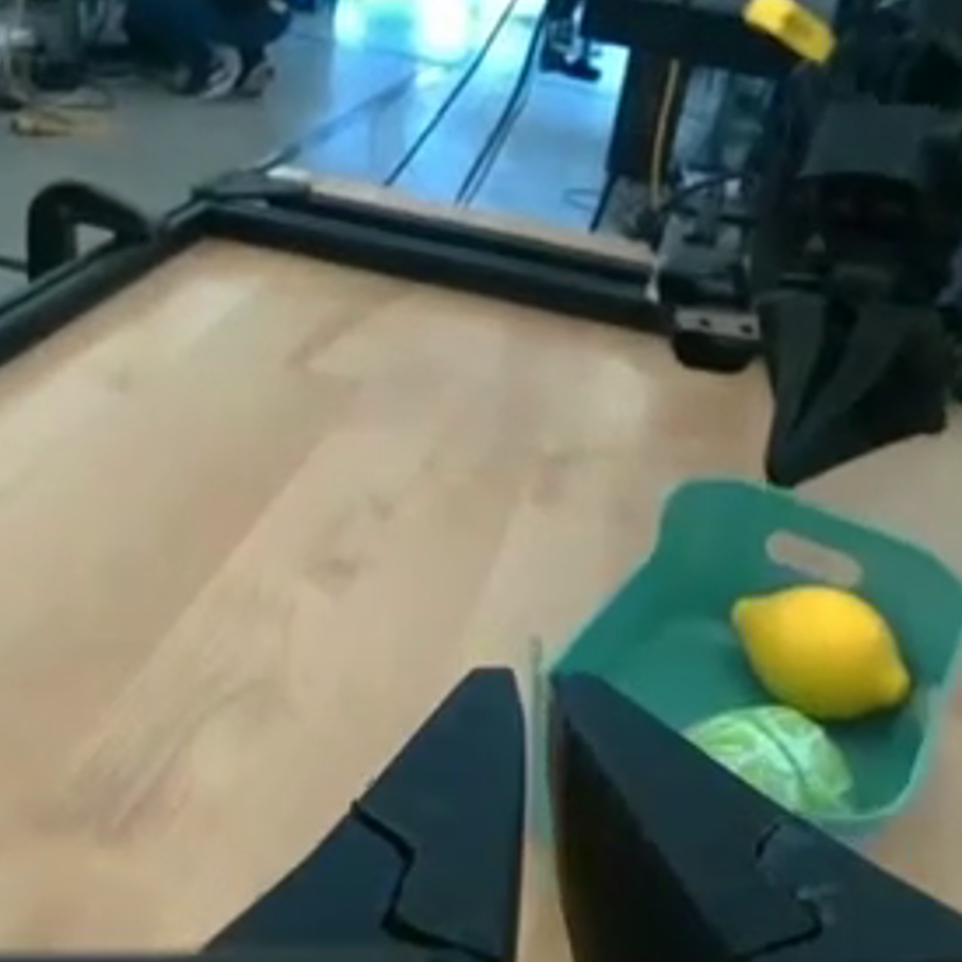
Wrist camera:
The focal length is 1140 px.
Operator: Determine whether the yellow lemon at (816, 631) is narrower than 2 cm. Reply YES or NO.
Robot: NO
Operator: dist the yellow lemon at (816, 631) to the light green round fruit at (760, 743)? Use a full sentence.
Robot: The actual distance between the yellow lemon at (816, 631) and the light green round fruit at (760, 743) is close to 7.0 cm.
